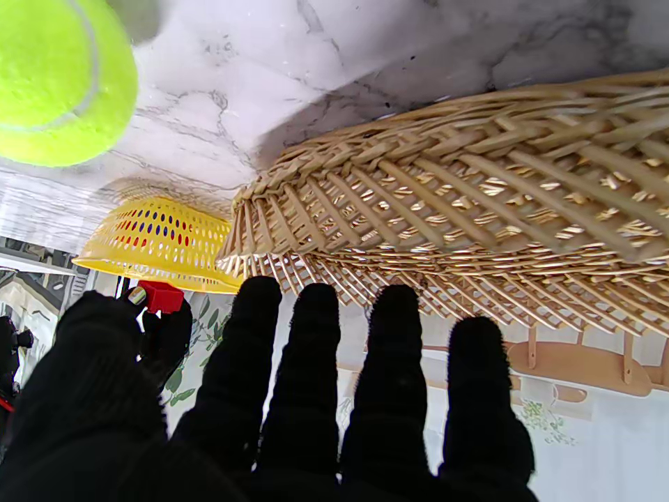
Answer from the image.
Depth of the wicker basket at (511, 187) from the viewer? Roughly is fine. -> 5 inches
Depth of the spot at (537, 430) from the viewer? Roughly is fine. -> 23 inches
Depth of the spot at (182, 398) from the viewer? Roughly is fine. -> 37 inches
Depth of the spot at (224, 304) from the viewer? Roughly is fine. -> 39 inches
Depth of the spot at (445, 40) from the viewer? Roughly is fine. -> 5 inches
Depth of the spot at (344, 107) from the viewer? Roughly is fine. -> 7 inches
